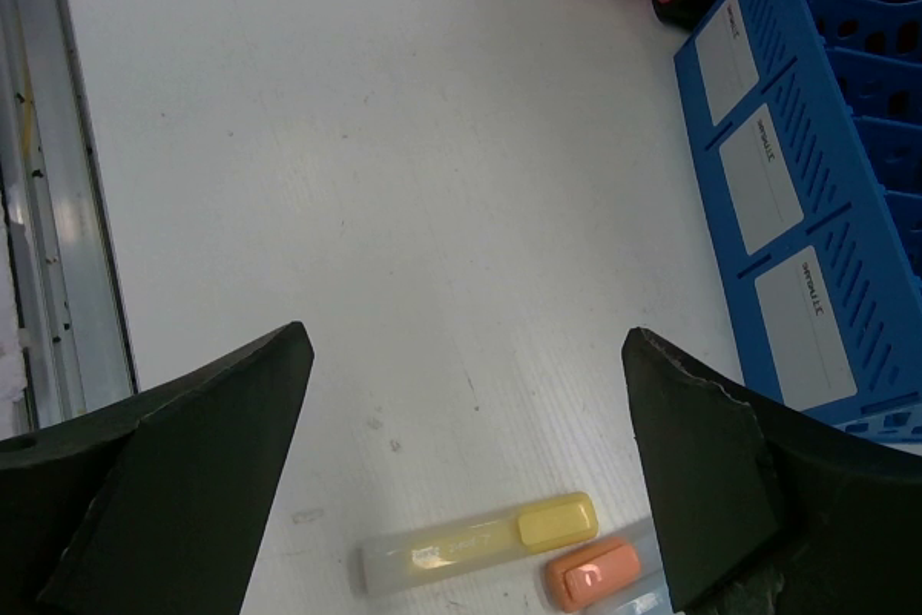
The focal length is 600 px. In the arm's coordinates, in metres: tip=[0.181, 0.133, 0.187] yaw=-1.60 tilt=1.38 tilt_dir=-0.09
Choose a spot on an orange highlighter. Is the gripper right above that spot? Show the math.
Orange highlighter: pixel (588, 574)
Where the gripper would land: (370, 464)
Gap right in the picture ≈ 0.106 m
Gap up in the picture ≈ -0.047 m
Picture right, in the arm's axes = (cos(yaw), sin(yaw)) = (cos(-1.60), sin(-1.60)) = (-0.029, -1.000)
Picture up, in the arm's axes = (-sin(yaw), cos(yaw)) = (1.000, -0.029)
Move = gap right * picture right + gap up * picture up = 0.106 * (-0.029, -1.000) + (-0.047) * (1.000, -0.029) = (-0.050, -0.105) m
New position = tip + move = (0.181, 0.133) + (-0.050, -0.105) = (0.131, 0.028) m
Distance to move = sqrt((-0.050)^2 + (-0.105)^2) = 0.116 m
Lined up (within 0.02 m)? 0.116 >= 0.02, so no
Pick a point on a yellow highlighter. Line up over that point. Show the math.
Yellow highlighter: pixel (401, 562)
Where the gripper would land: (370, 464)
Gap right in the picture ≈ 0.017 m
Gap up in the picture ≈ -0.044 m
Picture right, in the arm's axes = (cos(yaw), sin(yaw)) = (cos(-1.60), sin(-1.60)) = (-0.029, -1.000)
Picture up, in the arm's axes = (-sin(yaw), cos(yaw)) = (1.000, -0.029)
Move = gap right * picture right + gap up * picture up = 0.017 * (-0.029, -1.000) + (-0.044) * (1.000, -0.029) = (-0.044, -0.016) m
New position = tip + move = (0.181, 0.133) + (-0.044, -0.016) = (0.137, 0.117) m
Distance to move = sqrt((-0.044)^2 + (-0.016)^2) = 0.047 m
Lined up before the move (within 0.02 m)? 0.047 >= 0.02, so no
